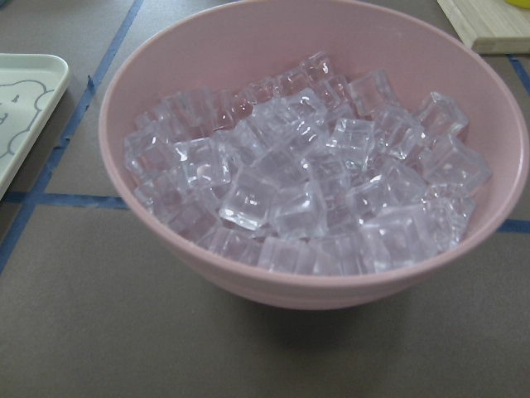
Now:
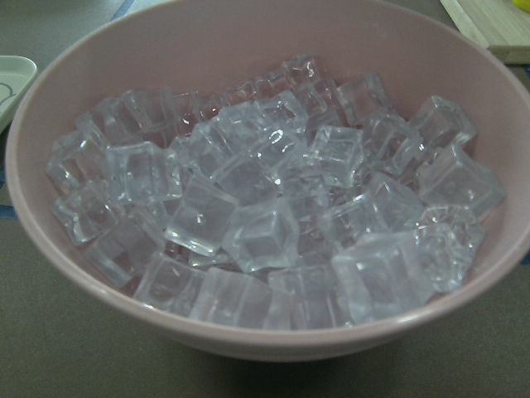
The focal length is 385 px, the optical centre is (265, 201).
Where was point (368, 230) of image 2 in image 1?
[384, 204]
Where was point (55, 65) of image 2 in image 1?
[119, 75]
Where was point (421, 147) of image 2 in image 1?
[423, 135]
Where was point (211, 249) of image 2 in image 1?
[260, 224]
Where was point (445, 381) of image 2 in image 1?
[445, 328]
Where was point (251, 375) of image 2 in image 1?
[287, 328]
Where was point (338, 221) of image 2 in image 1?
[358, 199]
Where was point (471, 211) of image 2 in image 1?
[465, 187]
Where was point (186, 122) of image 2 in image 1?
[223, 117]
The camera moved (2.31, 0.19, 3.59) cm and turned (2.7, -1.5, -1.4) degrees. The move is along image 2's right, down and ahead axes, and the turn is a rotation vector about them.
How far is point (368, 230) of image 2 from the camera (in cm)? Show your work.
Same point in image 1: (384, 204)
Lens distortion: small
With the camera's turn undone = (384, 204) rotated by (-2.7, 1.5, 1.4) degrees = (395, 225)
Shift in x = 395 − 368 = 27 px
Pixels from centre = 395 − 265 = 130 px
Depth = (focal length × move right − pixels from centre × move ahead) / shift = (385 × 2.31 − 130 × 3.59) / 27 = (889.35 − 466.7) / 27 = 422.65 / 27 = 15.7 cm
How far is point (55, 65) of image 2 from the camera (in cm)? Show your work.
Same point in image 1: (119, 75)
Lens distortion: small
With the camera's turn undone = (119, 75) rotated by (-2.7, 1.5, 1.4) degrees = (135, 93)
Shift in x = 135 − 55 = 80 px
Pixels from centre = 135 − 265 = -130 px
Depth = (focal length × move right − pixels from centre × move ahead) / shift = (385 × 2.31 − (-130) × 3.59) / 80 = (889.35 − (-466.7)) / 80 = 1356.05 / 80 = 17.0 cm
